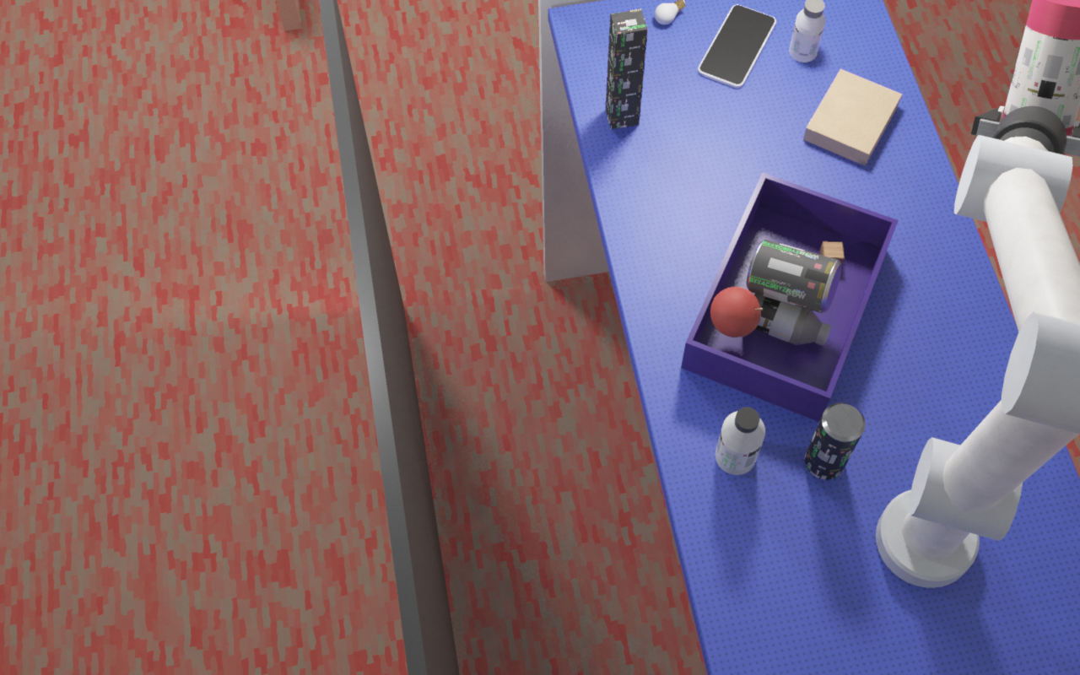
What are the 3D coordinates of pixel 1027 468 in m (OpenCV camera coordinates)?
(0.479, 0.129, 1.244)

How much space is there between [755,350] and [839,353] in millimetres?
115

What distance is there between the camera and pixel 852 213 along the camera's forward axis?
177.9cm

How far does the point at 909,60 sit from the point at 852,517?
5.975ft

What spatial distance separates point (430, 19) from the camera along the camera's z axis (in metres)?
3.205

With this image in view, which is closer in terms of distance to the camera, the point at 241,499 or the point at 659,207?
the point at 659,207

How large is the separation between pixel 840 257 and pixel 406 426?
2.231ft

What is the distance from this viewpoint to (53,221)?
9.616 ft

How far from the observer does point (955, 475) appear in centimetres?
136.8

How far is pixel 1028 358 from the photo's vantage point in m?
1.084

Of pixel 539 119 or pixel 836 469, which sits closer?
pixel 836 469

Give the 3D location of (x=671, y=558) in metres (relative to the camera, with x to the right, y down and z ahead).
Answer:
(0.263, 0.442, 2.531)

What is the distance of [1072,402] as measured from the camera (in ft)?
3.503

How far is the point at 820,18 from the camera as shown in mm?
1918

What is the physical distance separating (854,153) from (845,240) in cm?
14.6

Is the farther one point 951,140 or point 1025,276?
point 951,140

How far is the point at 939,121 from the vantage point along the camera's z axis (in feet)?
9.955
